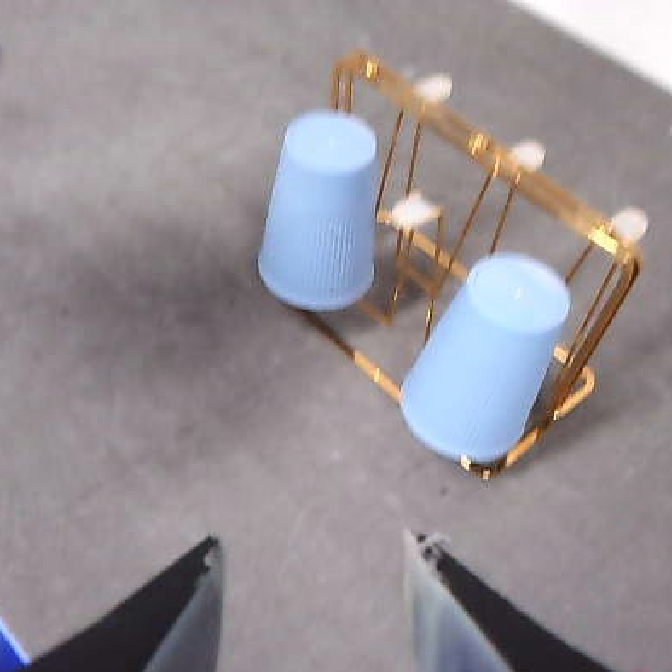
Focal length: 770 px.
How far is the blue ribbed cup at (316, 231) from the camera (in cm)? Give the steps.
Actual size ≈ 12.5 cm
Endpoints: (314, 309), (321, 112)
Size in the image = √((321 - 314)² + (309 - 112)²) = 197 px
Depth = focal length × actual size / size in the image = 770 × 12.5 / 197 = 48.9 cm
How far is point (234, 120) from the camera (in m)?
0.686
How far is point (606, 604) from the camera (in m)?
0.470
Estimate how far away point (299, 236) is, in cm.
48.4
